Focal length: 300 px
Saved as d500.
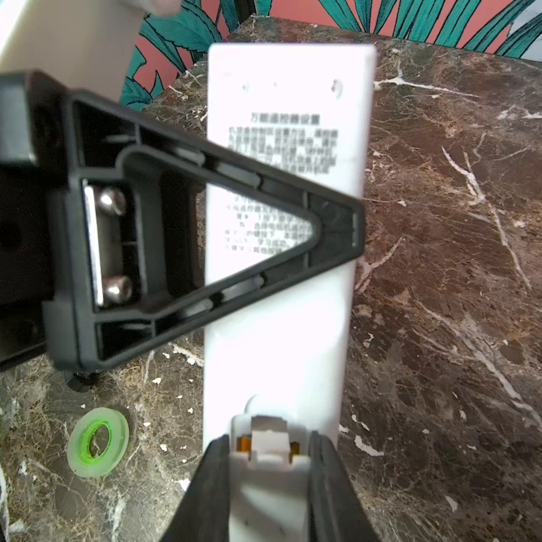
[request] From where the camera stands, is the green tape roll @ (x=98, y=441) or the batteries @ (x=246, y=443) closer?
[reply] Pretty sure it's the batteries.
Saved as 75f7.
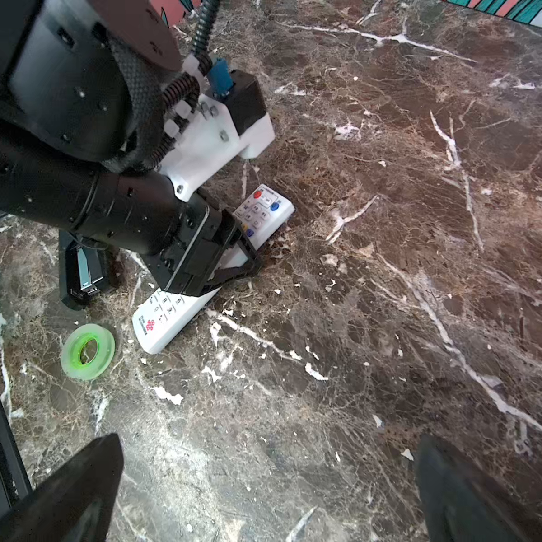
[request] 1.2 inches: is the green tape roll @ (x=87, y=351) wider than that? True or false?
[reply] True.
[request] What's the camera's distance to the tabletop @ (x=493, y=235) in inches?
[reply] It's about 10.9 inches away.
